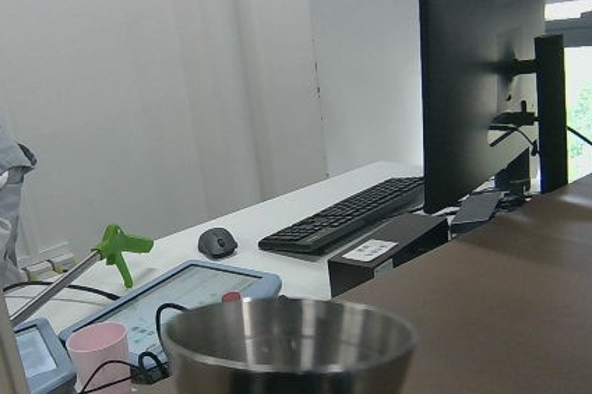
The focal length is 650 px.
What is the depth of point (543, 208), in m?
0.94
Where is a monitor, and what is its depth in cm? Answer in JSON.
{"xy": [489, 56], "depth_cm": 97.4}
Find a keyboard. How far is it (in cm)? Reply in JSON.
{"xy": [393, 196], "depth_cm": 136.1}
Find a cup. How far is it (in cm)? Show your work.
Location: (101, 343)
Edges: (75, 367), (127, 354)
Size in pixels = √((127 - 75)² + (367 - 354)²) = 54 px
Real size ≈ 6.4 cm
Distance = focal length × real size / size in pixels = 650 × 6.4 / 54 = 77.0 cm
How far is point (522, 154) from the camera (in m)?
1.28
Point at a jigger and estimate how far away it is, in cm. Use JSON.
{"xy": [291, 382], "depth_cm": 13.3}
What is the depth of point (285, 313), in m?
0.18
